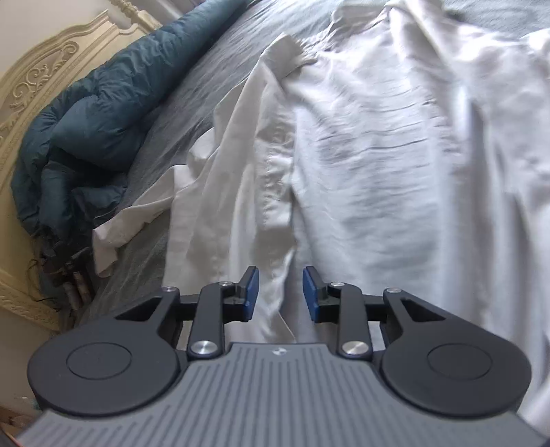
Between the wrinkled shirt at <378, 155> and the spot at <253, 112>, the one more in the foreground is the wrinkled shirt at <378, 155>.
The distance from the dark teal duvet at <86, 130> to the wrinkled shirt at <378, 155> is 32 in.
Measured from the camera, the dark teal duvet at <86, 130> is 23 in away.
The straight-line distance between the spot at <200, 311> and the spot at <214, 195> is 7 in.
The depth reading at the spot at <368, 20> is 11 in.
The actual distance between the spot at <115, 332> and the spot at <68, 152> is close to 33 in.
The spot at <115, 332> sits 2 in from the camera.
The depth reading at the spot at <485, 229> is 4 in.
